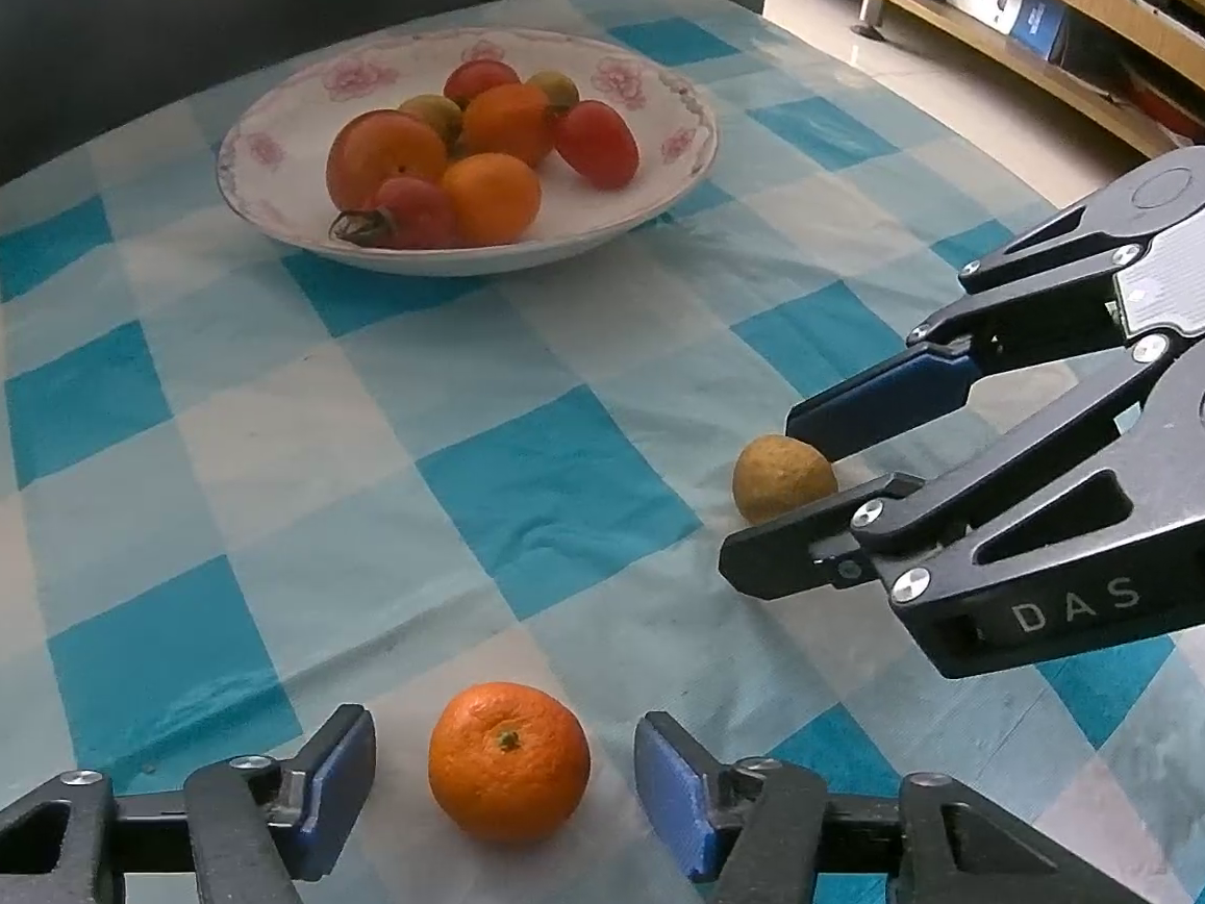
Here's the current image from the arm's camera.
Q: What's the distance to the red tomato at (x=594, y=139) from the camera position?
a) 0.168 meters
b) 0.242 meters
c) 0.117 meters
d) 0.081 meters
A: b
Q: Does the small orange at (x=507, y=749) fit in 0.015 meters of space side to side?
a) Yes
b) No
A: b
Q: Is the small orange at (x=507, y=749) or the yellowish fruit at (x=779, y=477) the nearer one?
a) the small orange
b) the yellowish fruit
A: a
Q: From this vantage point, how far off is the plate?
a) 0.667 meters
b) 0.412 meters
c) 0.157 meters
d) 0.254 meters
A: d
